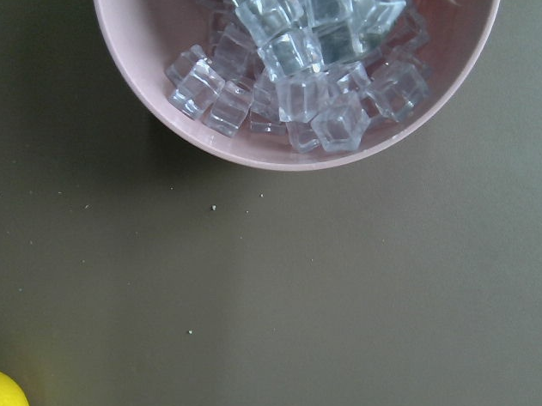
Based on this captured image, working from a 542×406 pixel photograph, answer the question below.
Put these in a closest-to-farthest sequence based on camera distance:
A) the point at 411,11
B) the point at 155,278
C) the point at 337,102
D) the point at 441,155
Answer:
1. the point at 337,102
2. the point at 411,11
3. the point at 441,155
4. the point at 155,278

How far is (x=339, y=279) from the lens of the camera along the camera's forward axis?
301mm

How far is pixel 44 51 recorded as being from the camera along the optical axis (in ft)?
0.980

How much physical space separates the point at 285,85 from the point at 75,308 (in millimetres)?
244

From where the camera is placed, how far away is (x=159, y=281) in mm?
310

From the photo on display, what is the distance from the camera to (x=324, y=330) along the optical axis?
0.306 metres

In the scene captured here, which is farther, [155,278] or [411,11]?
[155,278]

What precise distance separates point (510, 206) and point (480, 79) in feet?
0.310

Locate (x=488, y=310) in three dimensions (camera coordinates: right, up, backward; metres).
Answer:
(0.163, -0.081, -0.297)

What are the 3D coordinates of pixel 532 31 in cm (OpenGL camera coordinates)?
(18.4, 12.1, -27.7)

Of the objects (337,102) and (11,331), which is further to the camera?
(11,331)

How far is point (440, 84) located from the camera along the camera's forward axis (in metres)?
0.202

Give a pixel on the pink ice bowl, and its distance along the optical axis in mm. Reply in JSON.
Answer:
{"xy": [297, 75], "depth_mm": 209}

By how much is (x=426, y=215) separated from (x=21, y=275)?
31.8 centimetres

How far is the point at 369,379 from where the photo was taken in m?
0.308

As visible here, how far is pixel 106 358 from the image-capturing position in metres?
0.319

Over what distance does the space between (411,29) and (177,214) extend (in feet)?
0.666

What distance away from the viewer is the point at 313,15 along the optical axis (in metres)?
0.200
